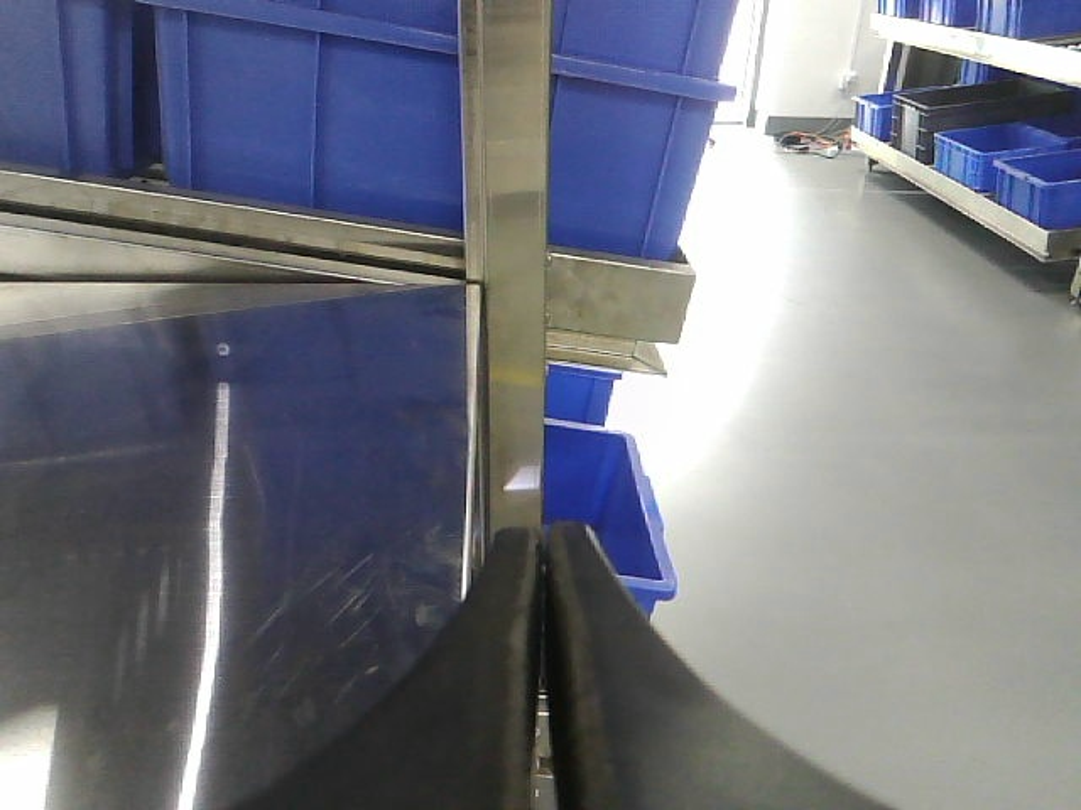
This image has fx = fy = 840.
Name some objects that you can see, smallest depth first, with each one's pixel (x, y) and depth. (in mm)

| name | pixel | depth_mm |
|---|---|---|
| blue plastic bin | [66, 90] | 675 |
| blue plastic bin | [274, 102] | 683 |
| metal shelf | [588, 294] | 719 |
| blue plastic bin | [595, 476] | 1291 |
| blue plastic bin | [1044, 189] | 2727 |
| metal shelf | [1044, 245] | 2774 |
| blue plastic bin | [970, 156] | 3249 |

